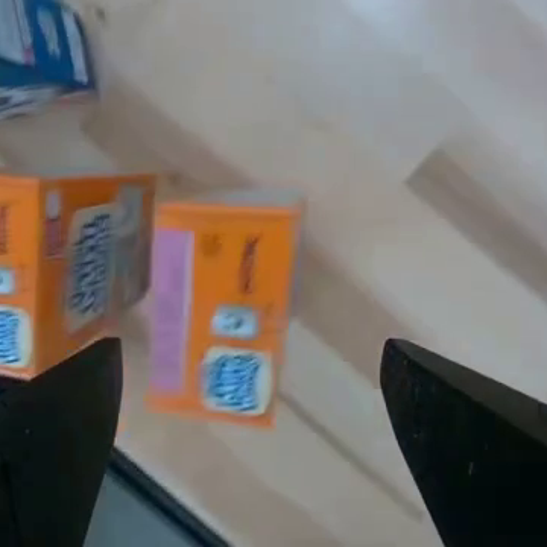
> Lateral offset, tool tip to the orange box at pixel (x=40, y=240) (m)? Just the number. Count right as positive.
-0.067
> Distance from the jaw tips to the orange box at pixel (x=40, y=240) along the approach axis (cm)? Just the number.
6.1
